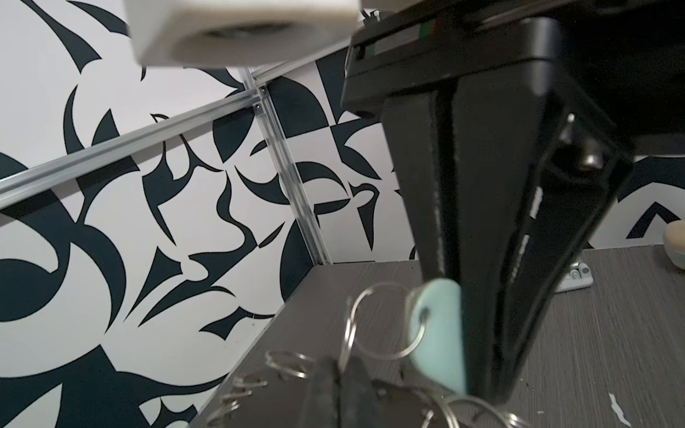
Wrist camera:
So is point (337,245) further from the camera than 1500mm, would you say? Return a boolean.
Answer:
False
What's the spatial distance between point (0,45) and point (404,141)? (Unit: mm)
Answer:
approx 604mm
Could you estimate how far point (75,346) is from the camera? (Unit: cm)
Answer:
Close to 50.7cm.
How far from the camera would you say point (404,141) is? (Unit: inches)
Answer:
Maybe 4.1in.
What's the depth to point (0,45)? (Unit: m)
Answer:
That's 0.442m.
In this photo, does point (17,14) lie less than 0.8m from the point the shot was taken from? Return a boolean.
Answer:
True
